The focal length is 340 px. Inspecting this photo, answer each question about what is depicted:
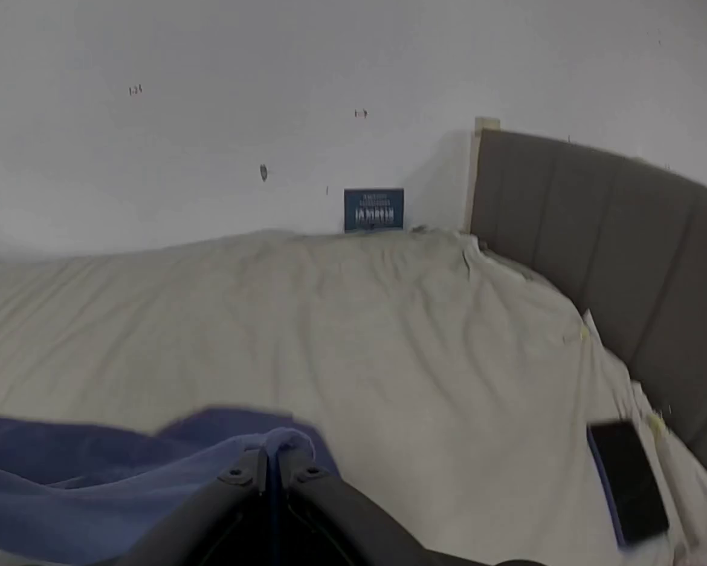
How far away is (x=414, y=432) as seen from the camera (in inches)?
13.71

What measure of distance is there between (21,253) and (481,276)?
1410mm

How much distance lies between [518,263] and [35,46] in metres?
1.428

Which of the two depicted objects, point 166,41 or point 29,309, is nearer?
point 29,309

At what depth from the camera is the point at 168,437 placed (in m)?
0.299

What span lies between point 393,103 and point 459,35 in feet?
0.997

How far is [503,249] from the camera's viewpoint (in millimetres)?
765

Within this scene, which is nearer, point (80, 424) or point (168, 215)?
point (80, 424)

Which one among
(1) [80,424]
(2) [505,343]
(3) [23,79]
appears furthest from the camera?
(3) [23,79]

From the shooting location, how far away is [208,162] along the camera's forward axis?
84.8cm

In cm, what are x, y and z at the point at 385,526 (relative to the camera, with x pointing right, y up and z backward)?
(1.0, -5.2, -6.2)

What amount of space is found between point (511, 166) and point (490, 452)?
24.90 inches

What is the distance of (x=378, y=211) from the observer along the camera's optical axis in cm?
100.2

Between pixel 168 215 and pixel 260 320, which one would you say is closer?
pixel 260 320

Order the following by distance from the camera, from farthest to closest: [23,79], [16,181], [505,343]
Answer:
[16,181], [23,79], [505,343]

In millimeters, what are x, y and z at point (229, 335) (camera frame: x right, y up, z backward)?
(-184, -80, -487)

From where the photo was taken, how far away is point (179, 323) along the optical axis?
1.667ft

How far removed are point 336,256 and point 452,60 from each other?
0.669m

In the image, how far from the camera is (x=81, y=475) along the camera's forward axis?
0.227 m

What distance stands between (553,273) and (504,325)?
0.180 metres

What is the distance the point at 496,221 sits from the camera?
798mm

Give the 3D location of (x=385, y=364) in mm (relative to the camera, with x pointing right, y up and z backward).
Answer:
(44, -106, -445)

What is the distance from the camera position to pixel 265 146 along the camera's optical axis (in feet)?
2.833
